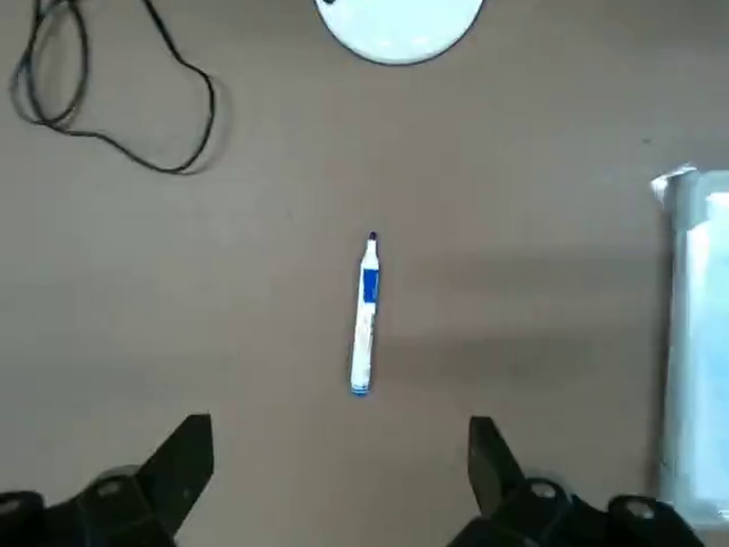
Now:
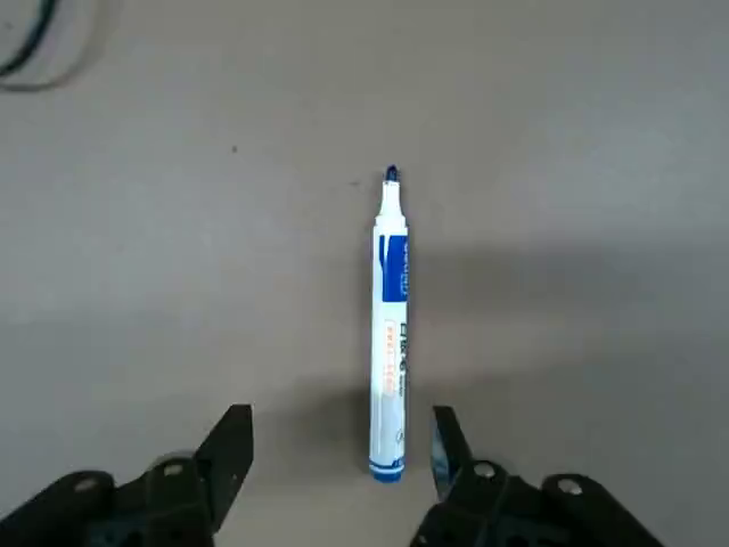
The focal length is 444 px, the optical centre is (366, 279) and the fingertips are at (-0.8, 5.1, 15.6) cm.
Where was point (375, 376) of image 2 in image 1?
[359, 337]
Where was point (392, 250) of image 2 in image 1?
[369, 276]
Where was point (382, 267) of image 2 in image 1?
[363, 284]
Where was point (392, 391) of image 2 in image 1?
[367, 345]
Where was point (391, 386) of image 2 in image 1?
[366, 343]
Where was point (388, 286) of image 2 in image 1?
[366, 294]
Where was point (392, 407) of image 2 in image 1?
[366, 353]
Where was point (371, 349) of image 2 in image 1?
[357, 323]
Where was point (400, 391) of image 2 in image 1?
[371, 345]
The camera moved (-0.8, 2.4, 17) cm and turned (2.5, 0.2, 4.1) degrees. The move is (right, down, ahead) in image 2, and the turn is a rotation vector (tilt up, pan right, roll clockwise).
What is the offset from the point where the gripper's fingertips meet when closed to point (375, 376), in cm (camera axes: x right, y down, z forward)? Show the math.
In image 1: (359, 337)
Lens distortion: small, but the parallax is too slight for a reliable depth
Depth ~ 18.8 cm
Right of the camera = (x - centre x) * depth / focal length = (375 - 366) * 18.8 / 444 = 0.4 cm
Down from the camera = (y - centre y) * depth / focal length = (376 - 279) * 18.8 / 444 = 4.1 cm
From the fingertips = (right, down, depth) - fingertips = (0.4, 4.1, 18.8) - (-0.8, 5.1, 15.6) = (1.2, -1.0, 3.2) cm
Between the fingers? no
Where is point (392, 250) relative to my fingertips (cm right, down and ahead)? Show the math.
In image 1: (369, 276)
Lens distortion: small
With the camera's turn undone = (369, 276) rotated by (-2.5, -0.2, -4.1) degrees = (368, 295)
Shift in y = 295 - 250 = 45 px
Pixels from centre = 295 - 279 = 16 px
Depth = (focal length * move down - pixels from centre * move ahead) / shift = (444 * 2.4 - 16 * 17) / 45 = (1065.6 - 272) / 45 = 793.6 / 45 = 17.6 cm
Right of the camera = (x - centre x) * depth / focal length = (392 - 366) * 17.6 / 444 = 1.0 cm
Down from the camera = (y - centre y) * depth / focal length = (250 - 279) * 17.6 / 444 = -1.1 cm
From the fingertips = (right, down, depth) - fingertips = (1.0, -1.1, 17.6) - (-0.8, 5.1, 15.6) = (1.8, -6.2, 2.0) cm
Between the fingers? no
